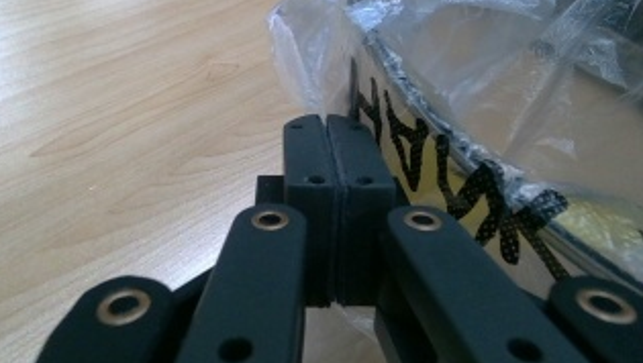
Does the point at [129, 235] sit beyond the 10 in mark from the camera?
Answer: no
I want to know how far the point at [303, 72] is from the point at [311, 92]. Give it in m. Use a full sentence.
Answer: In the real scene, the point at [303, 72] and the point at [311, 92] are separated by 0.008 m, point to point.
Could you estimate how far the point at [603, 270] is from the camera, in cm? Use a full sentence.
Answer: Looking through the camera, the point at [603, 270] is about 8.0 cm away.
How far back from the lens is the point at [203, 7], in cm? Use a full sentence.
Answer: Relative to the camera, the point at [203, 7] sits at a depth of 36.7 cm.
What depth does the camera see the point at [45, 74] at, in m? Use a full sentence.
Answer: The distance from the camera to the point at [45, 74] is 0.266 m.
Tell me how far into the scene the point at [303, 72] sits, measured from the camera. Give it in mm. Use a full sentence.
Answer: The distance between the lens and the point at [303, 72] is 137 mm.
